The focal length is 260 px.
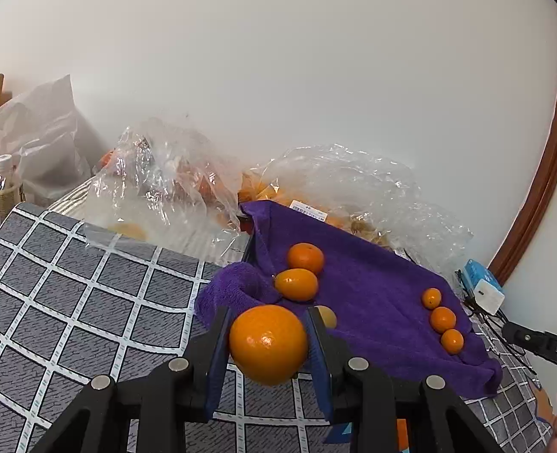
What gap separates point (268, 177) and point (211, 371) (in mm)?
350

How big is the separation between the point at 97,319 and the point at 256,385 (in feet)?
0.399

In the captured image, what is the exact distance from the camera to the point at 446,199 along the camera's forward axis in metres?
0.508

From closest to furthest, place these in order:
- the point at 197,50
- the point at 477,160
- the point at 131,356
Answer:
the point at 131,356
the point at 197,50
the point at 477,160

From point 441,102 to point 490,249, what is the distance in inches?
17.33

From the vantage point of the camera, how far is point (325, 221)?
1.278 feet

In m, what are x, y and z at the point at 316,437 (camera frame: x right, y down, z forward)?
(0.027, 0.138, 0.132)

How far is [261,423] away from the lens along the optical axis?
0.131 meters

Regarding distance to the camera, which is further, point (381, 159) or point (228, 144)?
point (228, 144)

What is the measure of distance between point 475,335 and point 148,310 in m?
0.385

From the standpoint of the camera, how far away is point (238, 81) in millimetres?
403

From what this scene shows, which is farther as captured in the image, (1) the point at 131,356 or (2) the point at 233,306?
(2) the point at 233,306

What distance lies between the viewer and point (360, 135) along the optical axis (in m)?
0.451

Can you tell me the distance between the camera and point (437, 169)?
47.9 cm

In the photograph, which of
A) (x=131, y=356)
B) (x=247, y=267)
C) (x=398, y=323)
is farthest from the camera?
(x=398, y=323)

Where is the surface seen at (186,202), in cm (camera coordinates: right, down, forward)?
(-10.2, -2.8, 27.9)

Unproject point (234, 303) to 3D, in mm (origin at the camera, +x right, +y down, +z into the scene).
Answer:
(-30, 53, 173)

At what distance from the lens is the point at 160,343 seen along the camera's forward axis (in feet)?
0.499

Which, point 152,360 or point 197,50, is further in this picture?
point 197,50

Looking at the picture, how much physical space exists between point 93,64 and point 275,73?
0.366 meters

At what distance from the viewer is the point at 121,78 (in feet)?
1.231

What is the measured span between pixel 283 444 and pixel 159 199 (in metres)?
0.256

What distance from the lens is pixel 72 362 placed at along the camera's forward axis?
0.108 m
